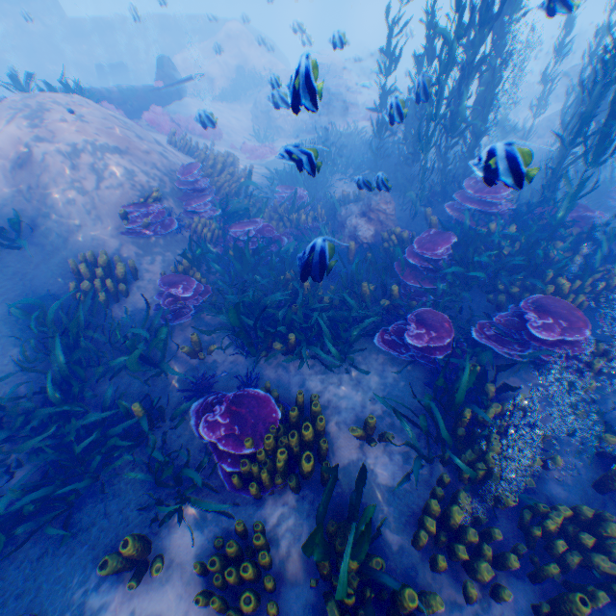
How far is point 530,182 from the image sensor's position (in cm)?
346

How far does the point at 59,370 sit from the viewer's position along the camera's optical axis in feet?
16.2

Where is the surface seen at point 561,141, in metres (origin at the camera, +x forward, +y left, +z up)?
(6.82, -5.62, 3.70)

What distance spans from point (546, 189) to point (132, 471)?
10.1 m

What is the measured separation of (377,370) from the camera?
5.82 metres

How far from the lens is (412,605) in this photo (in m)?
2.90

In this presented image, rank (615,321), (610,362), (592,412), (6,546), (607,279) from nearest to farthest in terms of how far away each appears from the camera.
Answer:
1. (6,546)
2. (592,412)
3. (610,362)
4. (615,321)
5. (607,279)

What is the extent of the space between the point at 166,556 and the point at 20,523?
207 centimetres

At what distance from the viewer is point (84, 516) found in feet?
13.4

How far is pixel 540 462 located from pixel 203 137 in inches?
696

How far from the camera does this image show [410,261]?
22.6ft

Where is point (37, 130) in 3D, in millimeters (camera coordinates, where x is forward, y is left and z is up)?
(7164, 6302, 4131)

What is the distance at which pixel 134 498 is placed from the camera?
423cm

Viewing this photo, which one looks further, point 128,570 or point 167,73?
point 167,73

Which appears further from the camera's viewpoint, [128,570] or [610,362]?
[610,362]

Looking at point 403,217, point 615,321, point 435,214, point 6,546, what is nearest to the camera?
point 6,546

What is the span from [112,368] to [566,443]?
25.3 feet

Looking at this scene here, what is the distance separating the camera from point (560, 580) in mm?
3527

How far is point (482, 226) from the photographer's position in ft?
24.6

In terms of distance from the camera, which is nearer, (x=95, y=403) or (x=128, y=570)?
(x=128, y=570)

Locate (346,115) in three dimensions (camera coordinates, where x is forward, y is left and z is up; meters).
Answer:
(21.56, -2.73, 13.51)

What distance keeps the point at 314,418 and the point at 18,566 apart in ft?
13.0

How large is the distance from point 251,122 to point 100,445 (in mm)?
22056
